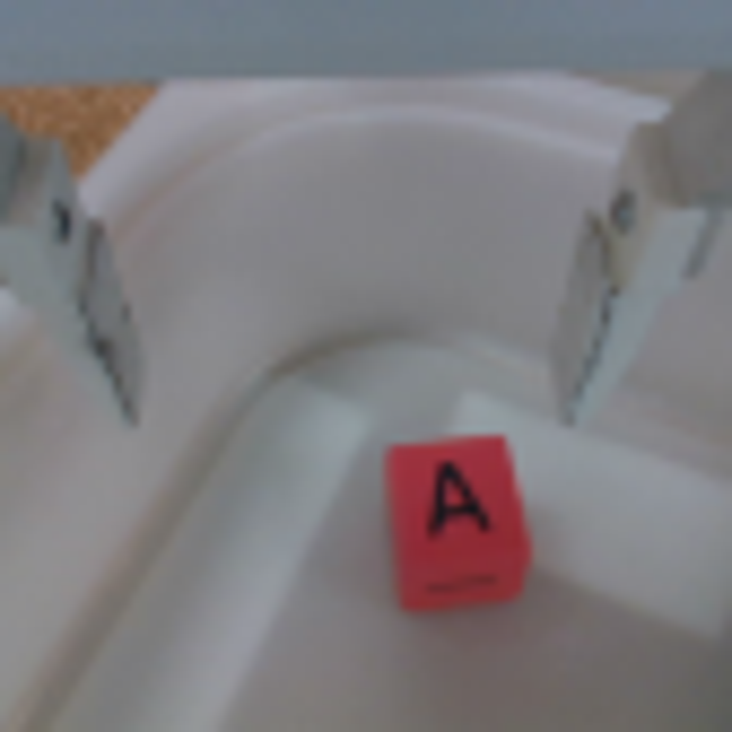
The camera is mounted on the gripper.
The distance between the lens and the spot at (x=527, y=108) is 247 mm.
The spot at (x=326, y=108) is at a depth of 254 mm.
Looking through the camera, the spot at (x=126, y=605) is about 262 mm away.
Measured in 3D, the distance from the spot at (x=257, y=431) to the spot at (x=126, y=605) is 66 mm.
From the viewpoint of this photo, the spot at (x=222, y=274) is 270 mm away.
